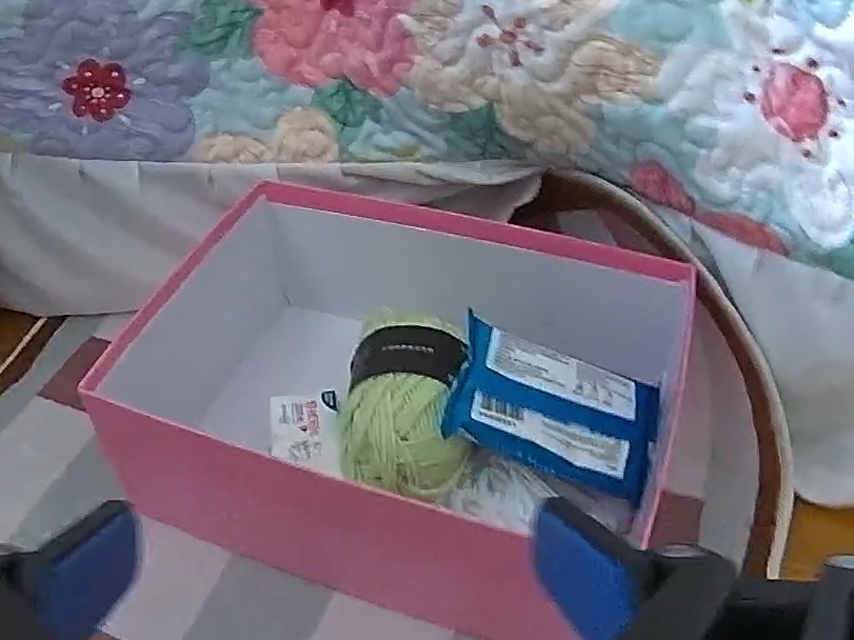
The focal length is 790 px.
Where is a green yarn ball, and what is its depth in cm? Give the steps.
Pixel: (398, 448)
Opposite edges: (339, 414), (469, 452)
Size in pixels = √((469 - 339)² + (452 - 414)²) = 135 px
True size ≈ 7.4 cm
Depth = focal length · true size / size in pixels = 790 · 7.4 / 135 = 43.3 cm
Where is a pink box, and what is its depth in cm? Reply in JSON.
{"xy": [263, 311], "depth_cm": 55.4}
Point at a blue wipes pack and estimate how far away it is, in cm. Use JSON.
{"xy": [574, 420], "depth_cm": 40.6}
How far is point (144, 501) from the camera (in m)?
0.441
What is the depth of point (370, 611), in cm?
40.1
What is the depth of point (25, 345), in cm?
58.7
